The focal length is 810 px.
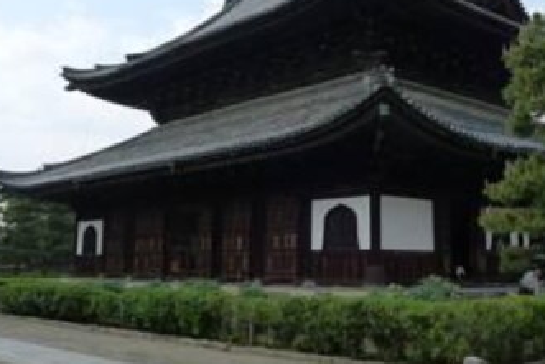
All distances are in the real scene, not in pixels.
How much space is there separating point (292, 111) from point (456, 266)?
5.93 metres

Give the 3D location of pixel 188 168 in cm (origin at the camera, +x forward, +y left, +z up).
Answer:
(2159, 220, 35)

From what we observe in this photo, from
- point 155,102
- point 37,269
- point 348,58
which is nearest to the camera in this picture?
point 348,58

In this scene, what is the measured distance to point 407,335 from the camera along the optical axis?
1404 cm

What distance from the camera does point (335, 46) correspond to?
22.5 metres

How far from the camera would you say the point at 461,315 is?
43.6 ft

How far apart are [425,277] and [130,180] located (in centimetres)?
985

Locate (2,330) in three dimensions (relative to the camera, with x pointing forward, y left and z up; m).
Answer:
(22.08, 7.12, -3.91)

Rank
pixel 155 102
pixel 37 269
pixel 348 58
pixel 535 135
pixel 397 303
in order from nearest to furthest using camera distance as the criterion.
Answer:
pixel 397 303 → pixel 535 135 → pixel 348 58 → pixel 155 102 → pixel 37 269

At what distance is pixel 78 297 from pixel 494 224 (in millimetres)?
11751

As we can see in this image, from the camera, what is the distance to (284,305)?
53.5ft

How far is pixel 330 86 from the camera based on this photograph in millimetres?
22284

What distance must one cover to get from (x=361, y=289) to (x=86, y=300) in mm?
8238

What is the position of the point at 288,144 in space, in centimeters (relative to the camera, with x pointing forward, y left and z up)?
(1826, -37, 85)

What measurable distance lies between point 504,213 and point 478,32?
759 centimetres

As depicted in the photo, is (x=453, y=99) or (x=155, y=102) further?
(x=155, y=102)

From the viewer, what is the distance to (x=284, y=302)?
16.4 m

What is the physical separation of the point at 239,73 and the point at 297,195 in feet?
22.9

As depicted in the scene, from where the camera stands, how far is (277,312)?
16443mm

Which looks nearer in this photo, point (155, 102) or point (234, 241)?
point (234, 241)

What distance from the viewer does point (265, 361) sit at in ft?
51.0

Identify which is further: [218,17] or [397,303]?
[218,17]

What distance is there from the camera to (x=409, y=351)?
14.2 m
